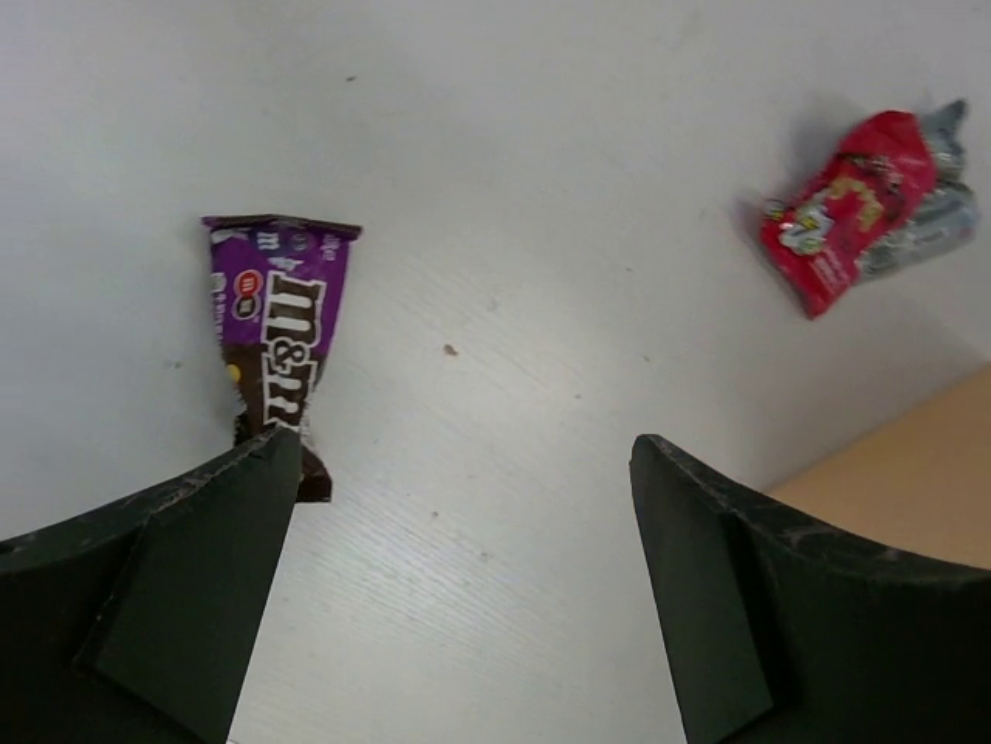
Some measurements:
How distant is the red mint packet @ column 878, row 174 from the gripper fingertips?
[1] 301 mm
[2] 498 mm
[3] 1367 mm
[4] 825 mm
[1] 301 mm
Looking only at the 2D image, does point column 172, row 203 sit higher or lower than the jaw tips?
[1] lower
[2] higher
[2] higher
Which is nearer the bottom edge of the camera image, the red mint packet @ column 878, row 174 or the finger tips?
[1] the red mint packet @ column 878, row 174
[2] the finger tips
[2] the finger tips
